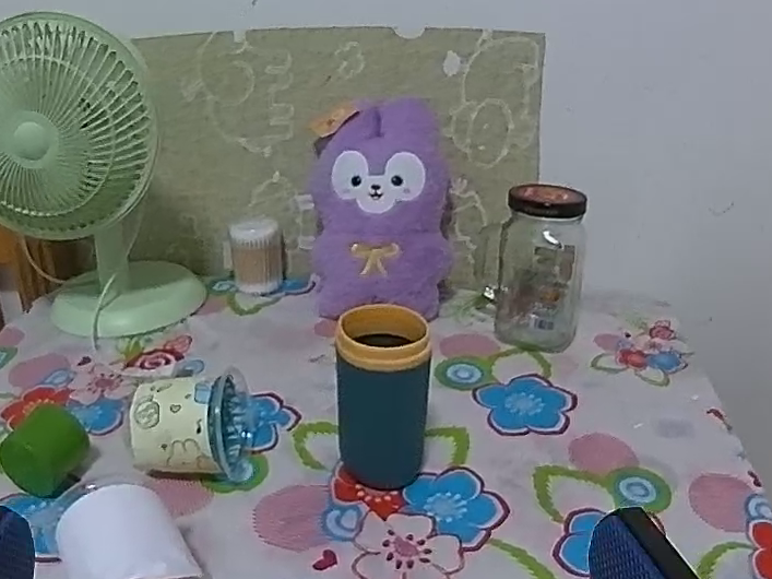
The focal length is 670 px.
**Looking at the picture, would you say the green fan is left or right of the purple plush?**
Left

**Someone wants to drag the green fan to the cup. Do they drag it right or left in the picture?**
Right

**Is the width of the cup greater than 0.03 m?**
Yes

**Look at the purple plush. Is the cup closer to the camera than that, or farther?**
Closer

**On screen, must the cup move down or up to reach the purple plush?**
Up

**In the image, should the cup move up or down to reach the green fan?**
Up

